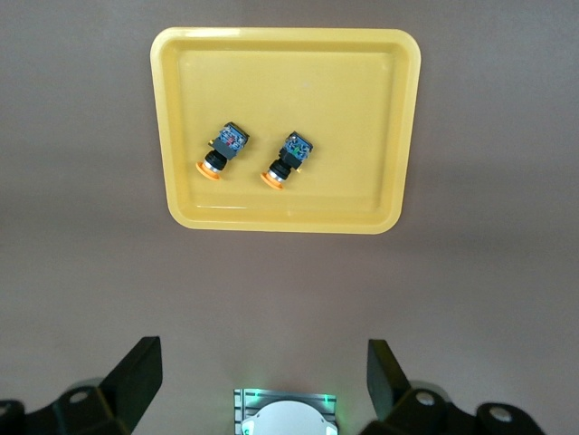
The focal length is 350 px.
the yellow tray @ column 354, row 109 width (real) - 33 cm
